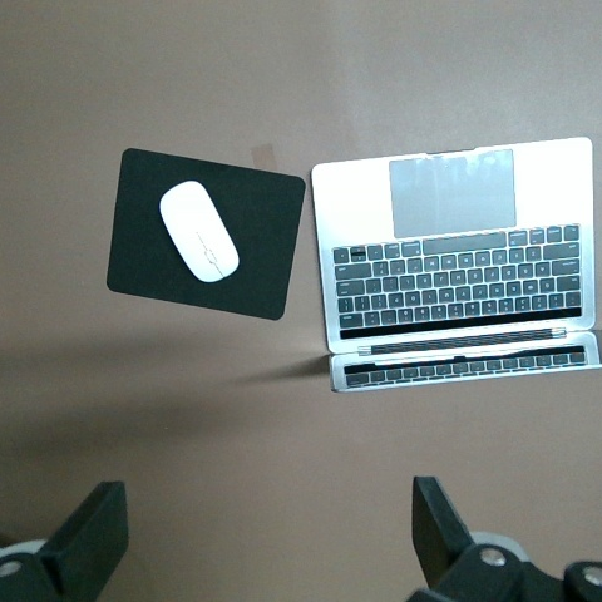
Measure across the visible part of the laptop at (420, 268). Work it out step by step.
True size ≈ 30.3 cm
Opposite edges: (322, 278), (594, 251)
Size in the image = √((594 - 322)² + (278 - 251)²) = 273 px
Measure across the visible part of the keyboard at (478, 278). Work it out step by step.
True size ≈ 27.2 cm
Opposite edges: (336, 293), (580, 269)
Size in the image = √((580 - 336)² + (293 - 269)²) = 245 px
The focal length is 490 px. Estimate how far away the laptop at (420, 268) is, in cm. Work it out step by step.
Distance from the camera = focal length × true size / size in the image = 490 × 30.3 / 273 = 54.4 cm
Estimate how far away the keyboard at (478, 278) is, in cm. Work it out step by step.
Distance from the camera = focal length × true size / size in the image = 490 × 27.2 / 245 = 54.4 cm
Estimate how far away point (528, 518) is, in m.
0.58
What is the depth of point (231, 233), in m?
0.55
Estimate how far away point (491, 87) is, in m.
0.52
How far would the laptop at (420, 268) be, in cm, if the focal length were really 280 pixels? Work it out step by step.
Distance from the camera = focal length × true size / size in the image = 280 × 30.3 / 273 = 31.1 cm
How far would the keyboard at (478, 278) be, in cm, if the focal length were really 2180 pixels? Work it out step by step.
Distance from the camera = focal length × true size / size in the image = 2180 × 27.2 / 245 = 242.0 cm
